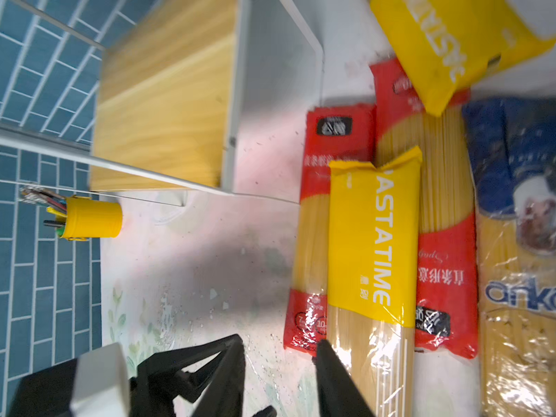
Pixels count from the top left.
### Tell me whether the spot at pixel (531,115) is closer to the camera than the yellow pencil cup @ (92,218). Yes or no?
yes

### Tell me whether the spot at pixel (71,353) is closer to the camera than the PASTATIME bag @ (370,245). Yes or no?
no

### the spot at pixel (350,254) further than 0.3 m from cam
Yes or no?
no

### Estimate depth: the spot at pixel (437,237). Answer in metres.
about 0.221 m

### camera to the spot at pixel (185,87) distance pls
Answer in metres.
about 0.242 m

